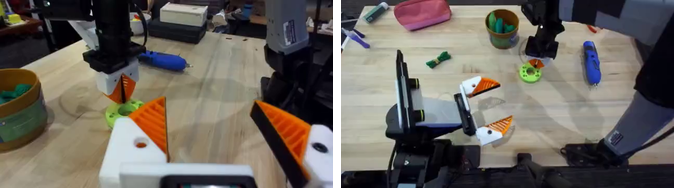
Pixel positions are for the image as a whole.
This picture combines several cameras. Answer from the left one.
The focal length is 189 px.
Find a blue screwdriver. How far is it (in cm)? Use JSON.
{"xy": [161, 60], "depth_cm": 57.9}
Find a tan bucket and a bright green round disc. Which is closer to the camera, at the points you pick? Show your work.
Tan bucket: at (21, 114), depth ≈ 31.3 cm
Bright green round disc: at (125, 111), depth ≈ 41.9 cm
Depths: 31.3 < 41.9
Closer: tan bucket
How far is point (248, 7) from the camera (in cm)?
159.5
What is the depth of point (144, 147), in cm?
13.6
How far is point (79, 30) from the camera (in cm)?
34.8
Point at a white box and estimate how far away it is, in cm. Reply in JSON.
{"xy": [183, 14], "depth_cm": 78.0}
